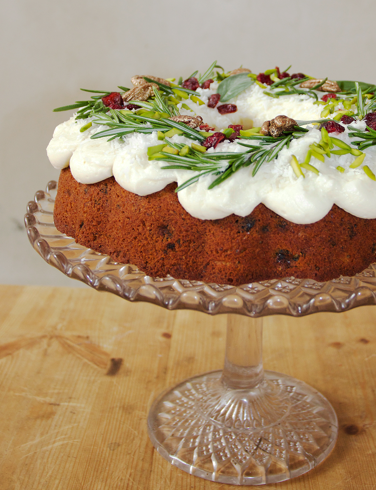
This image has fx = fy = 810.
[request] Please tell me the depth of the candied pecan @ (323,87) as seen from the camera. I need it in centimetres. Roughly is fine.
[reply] Roughly 61 cm.
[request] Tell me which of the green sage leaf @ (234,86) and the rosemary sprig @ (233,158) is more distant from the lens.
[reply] Farther: the green sage leaf
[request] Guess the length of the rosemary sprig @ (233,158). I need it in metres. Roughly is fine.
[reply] Somewhere around 0.09 m.
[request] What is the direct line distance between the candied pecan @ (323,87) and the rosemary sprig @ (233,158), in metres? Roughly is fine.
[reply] Roughly 0.17 m.
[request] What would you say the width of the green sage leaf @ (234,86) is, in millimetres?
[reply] I'd put it at 16 mm.
